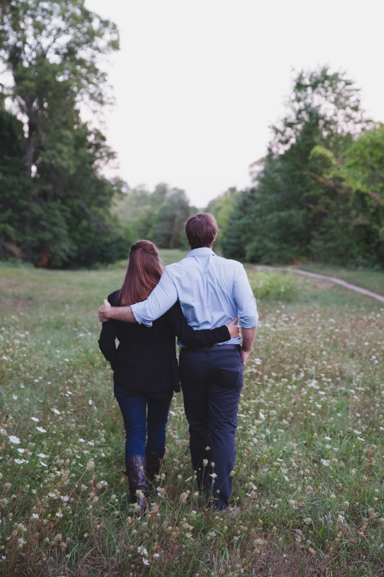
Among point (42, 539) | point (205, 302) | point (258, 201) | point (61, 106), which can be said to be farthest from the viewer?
point (258, 201)

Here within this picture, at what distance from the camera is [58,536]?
7.73 feet

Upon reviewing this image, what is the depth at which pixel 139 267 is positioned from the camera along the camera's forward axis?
342 centimetres

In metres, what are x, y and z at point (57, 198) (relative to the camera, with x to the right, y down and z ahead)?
(-10.77, -7.17, 35.44)

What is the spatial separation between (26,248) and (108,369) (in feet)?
97.0

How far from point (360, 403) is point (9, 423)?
13.3 ft

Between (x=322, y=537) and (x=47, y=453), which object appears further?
(x=47, y=453)

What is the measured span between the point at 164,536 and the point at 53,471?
1.14 metres

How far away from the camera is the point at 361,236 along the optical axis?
94.8 ft

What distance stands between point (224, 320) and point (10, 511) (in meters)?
1.93

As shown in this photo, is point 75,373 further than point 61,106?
No

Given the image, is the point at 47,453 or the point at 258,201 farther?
the point at 258,201

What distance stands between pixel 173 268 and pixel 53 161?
3213 cm

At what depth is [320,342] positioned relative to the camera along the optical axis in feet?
27.8

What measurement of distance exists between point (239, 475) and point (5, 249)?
101ft

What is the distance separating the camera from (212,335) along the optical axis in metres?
3.30

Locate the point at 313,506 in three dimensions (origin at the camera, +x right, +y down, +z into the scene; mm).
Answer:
(918, 1649, 3346)

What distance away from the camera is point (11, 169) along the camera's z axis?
31969mm

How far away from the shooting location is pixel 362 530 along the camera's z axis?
9.57ft

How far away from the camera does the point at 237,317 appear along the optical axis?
348cm

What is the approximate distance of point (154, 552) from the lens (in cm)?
249

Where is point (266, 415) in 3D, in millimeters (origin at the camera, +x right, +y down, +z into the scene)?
(841, 1433, 4988)

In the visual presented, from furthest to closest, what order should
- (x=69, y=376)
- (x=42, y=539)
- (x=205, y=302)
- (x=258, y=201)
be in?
(x=258, y=201), (x=69, y=376), (x=205, y=302), (x=42, y=539)
